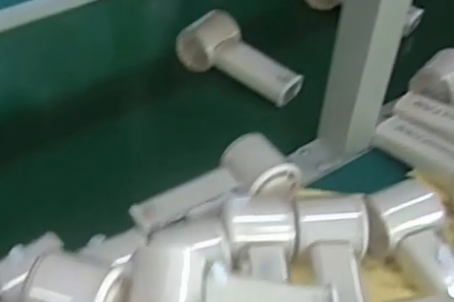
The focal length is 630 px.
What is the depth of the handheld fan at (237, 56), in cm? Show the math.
Opposite edges: (189, 25), (284, 106)
Actual size ≈ 14.5 cm
Apparent size = √((284 - 189)² + (106 - 25)²) = 125 px
Distance from the camera = focal length · actual size / apparent size = 630 · 14.5 / 125 = 73.1 cm
